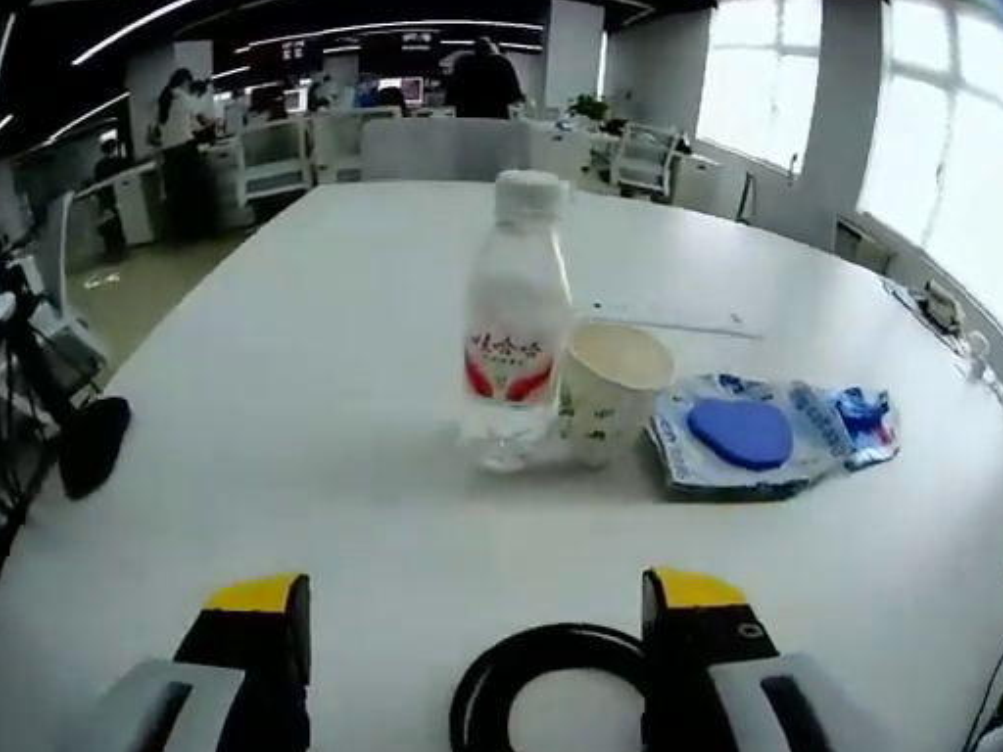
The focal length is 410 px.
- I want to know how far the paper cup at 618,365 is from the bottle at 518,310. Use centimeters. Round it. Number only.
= 10
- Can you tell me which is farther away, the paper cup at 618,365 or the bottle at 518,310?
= paper cup
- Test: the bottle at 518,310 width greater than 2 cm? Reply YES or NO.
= YES
